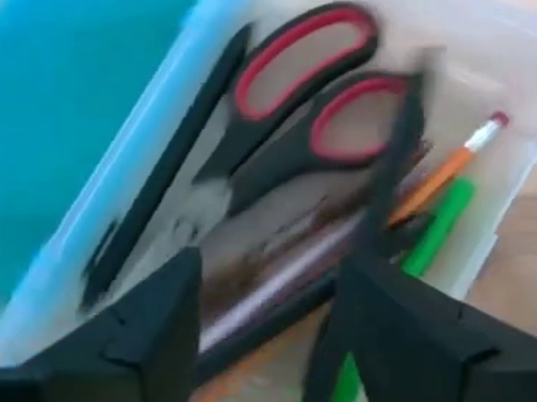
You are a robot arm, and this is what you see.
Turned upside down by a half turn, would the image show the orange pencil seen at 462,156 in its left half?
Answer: yes
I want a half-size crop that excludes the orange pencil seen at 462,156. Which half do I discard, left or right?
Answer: right
